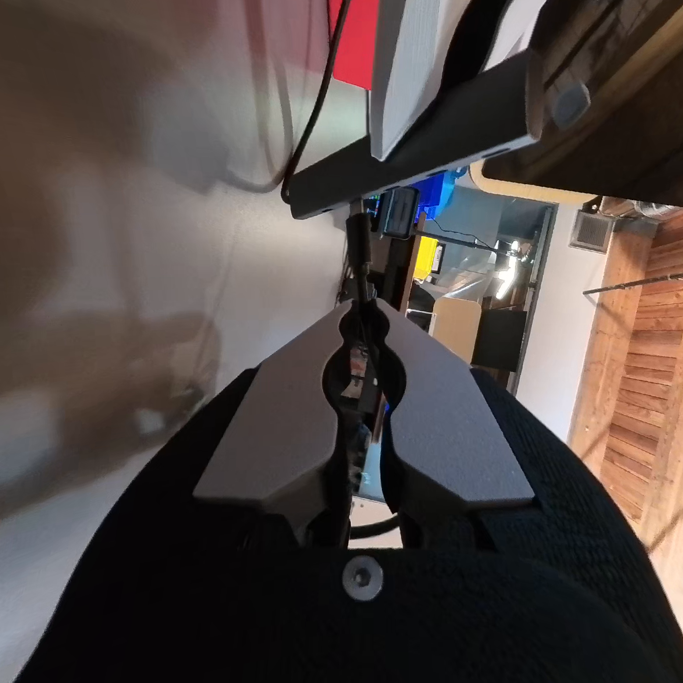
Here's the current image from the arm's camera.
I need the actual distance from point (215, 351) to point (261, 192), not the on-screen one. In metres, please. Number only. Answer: 0.08
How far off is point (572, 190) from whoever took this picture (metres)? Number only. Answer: 0.51
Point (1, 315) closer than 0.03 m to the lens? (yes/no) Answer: no
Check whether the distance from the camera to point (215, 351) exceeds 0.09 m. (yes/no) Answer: yes
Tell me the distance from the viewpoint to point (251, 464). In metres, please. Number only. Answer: 0.07
